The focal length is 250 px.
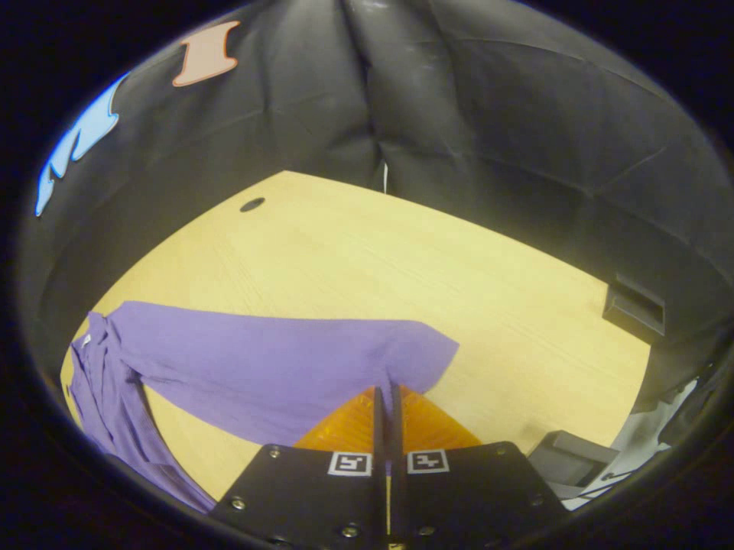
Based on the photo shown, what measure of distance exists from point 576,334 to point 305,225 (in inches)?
12.02

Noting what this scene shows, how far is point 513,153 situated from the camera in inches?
13.91

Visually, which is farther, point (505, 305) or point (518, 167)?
point (518, 167)

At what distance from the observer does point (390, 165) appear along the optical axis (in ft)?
1.92

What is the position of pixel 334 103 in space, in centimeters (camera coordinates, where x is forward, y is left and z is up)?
(45.6, 9.0, 47.2)

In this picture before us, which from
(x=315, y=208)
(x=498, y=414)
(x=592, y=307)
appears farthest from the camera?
(x=315, y=208)

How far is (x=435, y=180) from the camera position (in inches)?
20.83

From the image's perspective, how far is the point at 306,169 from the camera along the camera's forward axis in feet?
1.81

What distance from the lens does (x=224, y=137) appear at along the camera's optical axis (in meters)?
0.39

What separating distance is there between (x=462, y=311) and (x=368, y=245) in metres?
0.12

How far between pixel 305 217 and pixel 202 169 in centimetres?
35.2

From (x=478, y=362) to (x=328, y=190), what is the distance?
0.34 meters

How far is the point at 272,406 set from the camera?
130 millimetres

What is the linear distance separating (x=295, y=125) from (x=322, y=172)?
162mm

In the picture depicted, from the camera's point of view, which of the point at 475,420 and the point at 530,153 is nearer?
the point at 475,420

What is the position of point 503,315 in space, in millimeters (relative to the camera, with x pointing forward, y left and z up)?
(158, -99, -34)

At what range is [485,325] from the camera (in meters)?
0.16

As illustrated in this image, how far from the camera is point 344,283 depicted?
20.5cm

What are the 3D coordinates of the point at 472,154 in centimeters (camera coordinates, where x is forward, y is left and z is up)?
(41.7, -21.0, 28.4)

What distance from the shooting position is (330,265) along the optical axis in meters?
0.22

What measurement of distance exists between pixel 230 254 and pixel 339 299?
18.1 cm

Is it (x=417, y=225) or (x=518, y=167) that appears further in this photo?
(x=518, y=167)

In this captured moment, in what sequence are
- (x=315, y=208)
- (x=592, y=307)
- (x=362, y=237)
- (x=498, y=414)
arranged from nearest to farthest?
(x=498, y=414)
(x=592, y=307)
(x=362, y=237)
(x=315, y=208)
